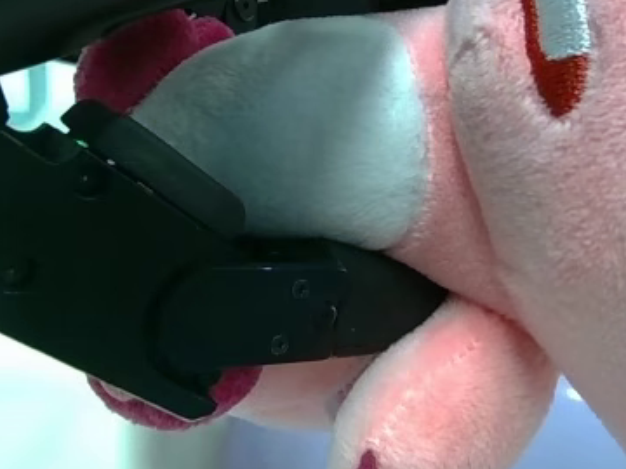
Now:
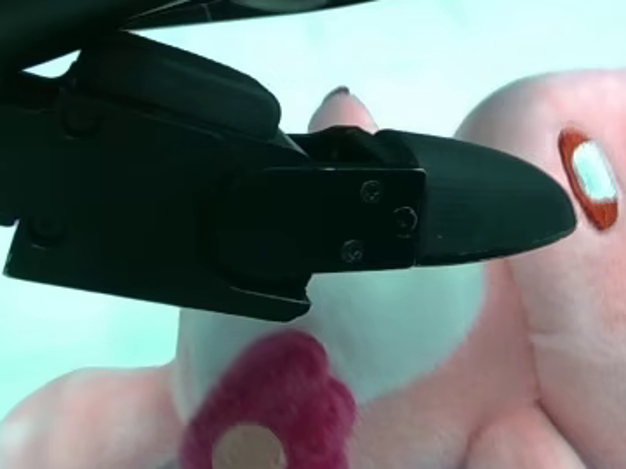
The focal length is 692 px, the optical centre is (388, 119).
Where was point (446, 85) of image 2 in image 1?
hidden
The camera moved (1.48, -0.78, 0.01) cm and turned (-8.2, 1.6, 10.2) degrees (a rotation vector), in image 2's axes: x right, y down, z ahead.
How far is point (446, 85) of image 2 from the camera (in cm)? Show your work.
Same point in image 1: hidden, so can't triangulate
Estimated depth: about 39.3 cm
